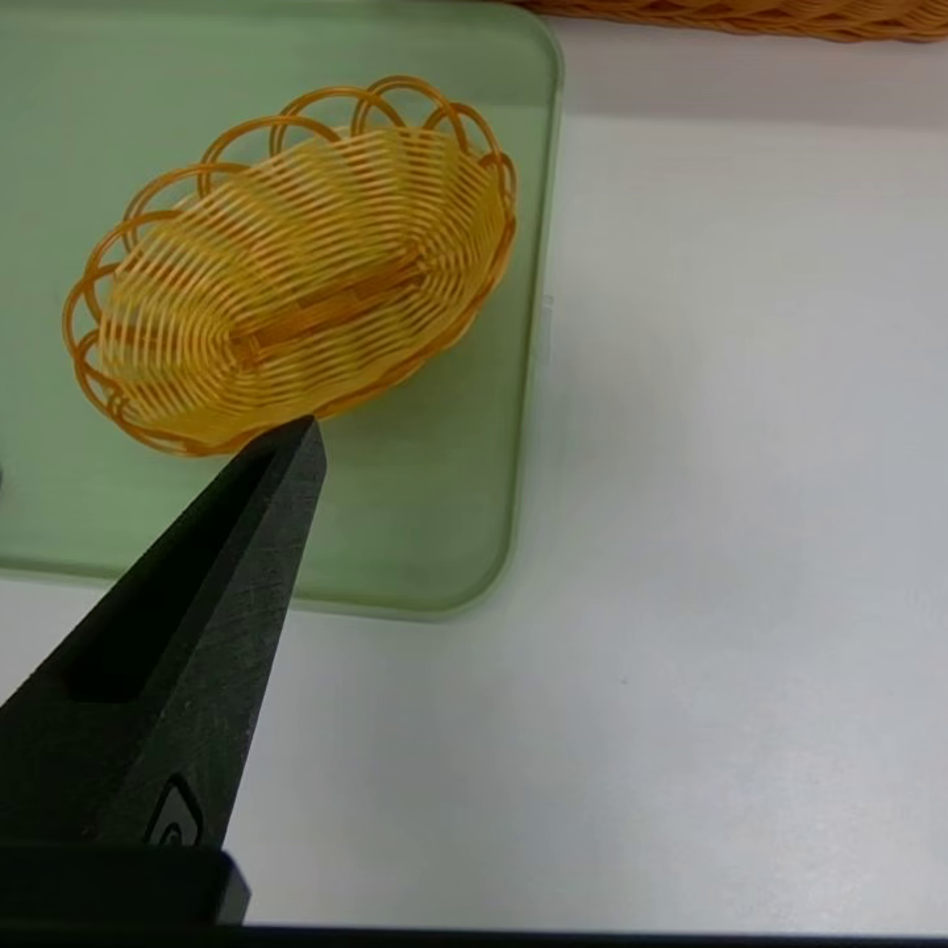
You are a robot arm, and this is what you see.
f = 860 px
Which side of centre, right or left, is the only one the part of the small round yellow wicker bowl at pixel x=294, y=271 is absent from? Right.
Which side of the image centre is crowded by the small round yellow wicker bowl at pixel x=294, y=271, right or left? Left.
